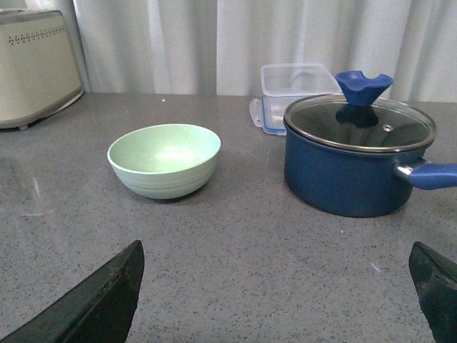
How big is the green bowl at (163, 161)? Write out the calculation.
Real size ≈ 12.1 cm
Opposite edges: (109, 161), (217, 161)
Size in pixels = 217 − 109 = 108 px
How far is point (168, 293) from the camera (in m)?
0.274
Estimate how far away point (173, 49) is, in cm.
70.9
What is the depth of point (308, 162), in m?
0.354
